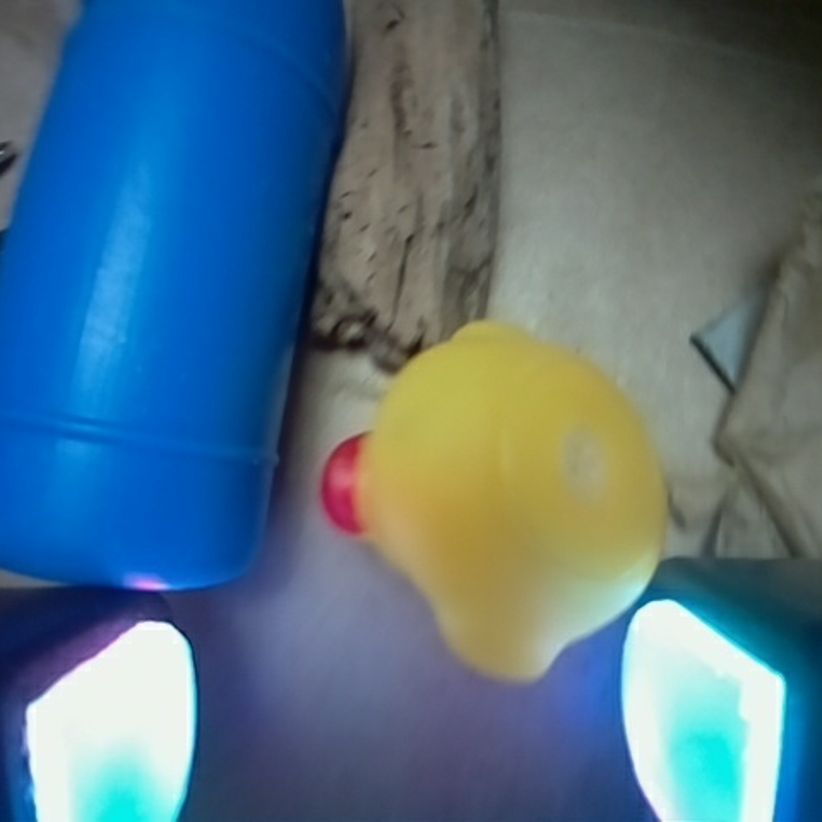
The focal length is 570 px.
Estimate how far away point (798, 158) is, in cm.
7.1
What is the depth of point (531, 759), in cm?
6.5
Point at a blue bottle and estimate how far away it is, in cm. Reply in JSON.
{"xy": [110, 461], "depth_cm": 5.2}
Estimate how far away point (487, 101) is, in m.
0.068
